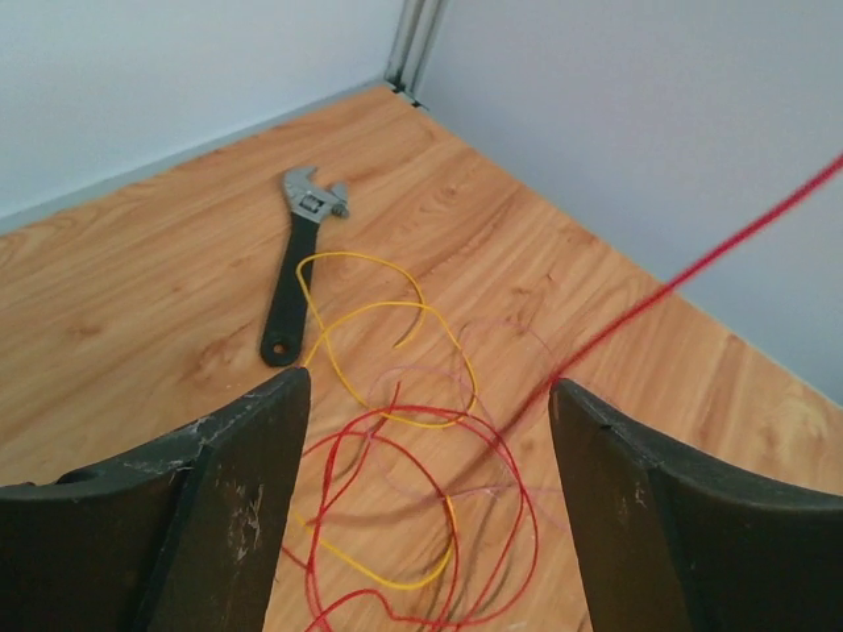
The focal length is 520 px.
How much does the wrist need to advance for the fingertips to be even with the small wrench at pixel (311, 203)?
Options: 36 cm | 24 cm
24 cm
Which side of the fingers is the small wrench at pixel (311, 203) on, and how far over?
Options: left 10 cm | right 10 cm
left 10 cm
